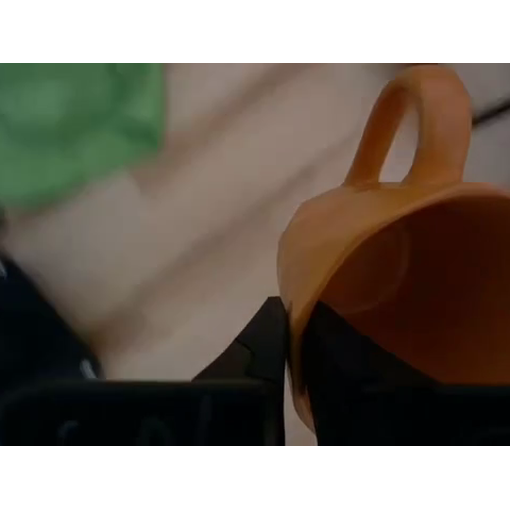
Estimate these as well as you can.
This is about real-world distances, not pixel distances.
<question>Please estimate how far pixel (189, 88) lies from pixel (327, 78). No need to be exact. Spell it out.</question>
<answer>Twelve centimetres</answer>
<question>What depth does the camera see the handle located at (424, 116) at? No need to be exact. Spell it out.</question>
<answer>Nine centimetres</answer>
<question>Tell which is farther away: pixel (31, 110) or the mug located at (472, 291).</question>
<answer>Pixel (31, 110)</answer>
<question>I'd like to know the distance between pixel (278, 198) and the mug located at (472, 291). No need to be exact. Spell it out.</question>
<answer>Twenty centimetres</answer>
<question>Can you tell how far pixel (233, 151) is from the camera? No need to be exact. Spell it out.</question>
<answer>Thirty centimetres</answer>
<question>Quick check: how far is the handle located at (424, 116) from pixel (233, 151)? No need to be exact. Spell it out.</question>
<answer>Twenty-two centimetres</answer>
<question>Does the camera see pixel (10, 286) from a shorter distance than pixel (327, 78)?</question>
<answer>Yes</answer>
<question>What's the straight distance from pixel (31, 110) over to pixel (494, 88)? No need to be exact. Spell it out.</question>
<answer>Thirty-seven centimetres</answer>
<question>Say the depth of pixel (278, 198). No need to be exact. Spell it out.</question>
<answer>Thirty-one centimetres</answer>
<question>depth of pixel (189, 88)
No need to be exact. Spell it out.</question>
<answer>Twenty-nine centimetres</answer>
